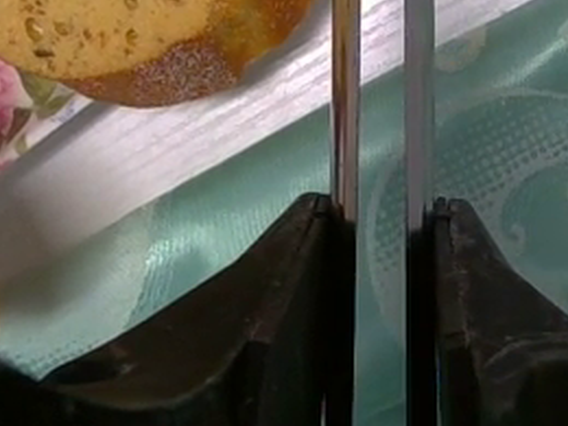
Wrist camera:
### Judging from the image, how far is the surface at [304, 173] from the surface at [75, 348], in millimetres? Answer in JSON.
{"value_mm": 70}

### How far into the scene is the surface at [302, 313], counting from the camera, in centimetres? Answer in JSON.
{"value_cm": 10.9}

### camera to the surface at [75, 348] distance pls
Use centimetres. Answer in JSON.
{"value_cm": 21.8}

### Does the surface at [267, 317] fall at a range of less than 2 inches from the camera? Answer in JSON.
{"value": false}

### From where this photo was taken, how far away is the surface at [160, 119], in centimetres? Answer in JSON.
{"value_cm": 21.1}

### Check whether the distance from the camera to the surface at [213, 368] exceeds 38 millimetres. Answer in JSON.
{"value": true}

